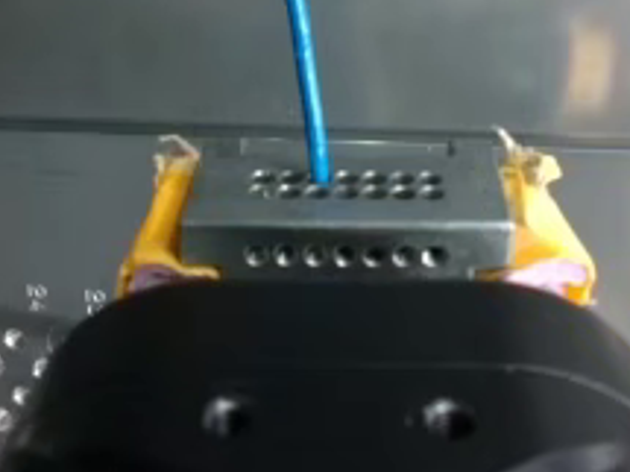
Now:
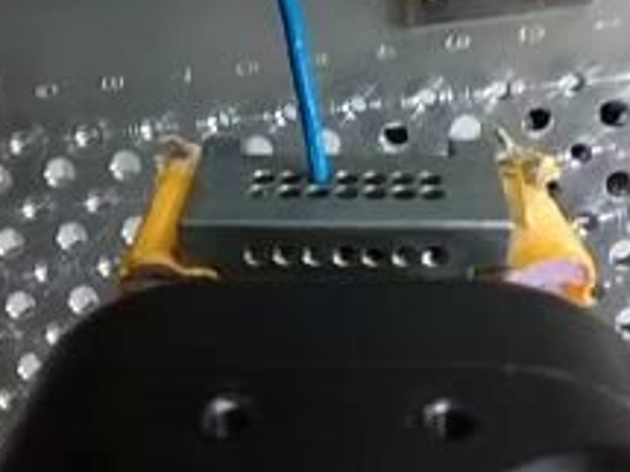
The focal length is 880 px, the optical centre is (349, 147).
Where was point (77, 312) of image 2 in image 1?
out of view
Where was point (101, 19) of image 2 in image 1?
out of view
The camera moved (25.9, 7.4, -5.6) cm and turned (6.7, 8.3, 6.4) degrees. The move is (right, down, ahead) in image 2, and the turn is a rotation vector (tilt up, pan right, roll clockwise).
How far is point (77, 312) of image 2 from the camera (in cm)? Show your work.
In image 1: out of view, so can't triangulate
Estimated depth ≈ 28.2 cm
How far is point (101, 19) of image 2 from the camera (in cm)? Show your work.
In image 1: out of view, so can't triangulate
Estimated depth ≈ 26.0 cm
